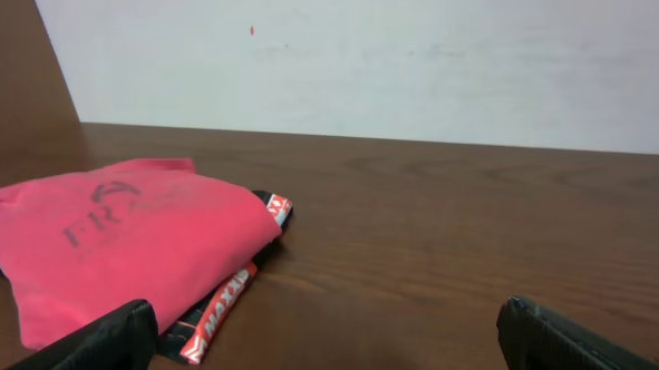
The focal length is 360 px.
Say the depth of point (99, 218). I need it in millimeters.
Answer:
About 274mm.
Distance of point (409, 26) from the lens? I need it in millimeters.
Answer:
About 522mm.
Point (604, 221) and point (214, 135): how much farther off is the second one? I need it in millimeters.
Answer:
About 209mm.
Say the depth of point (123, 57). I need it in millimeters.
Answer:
About 607mm.
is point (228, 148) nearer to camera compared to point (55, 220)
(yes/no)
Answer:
No.
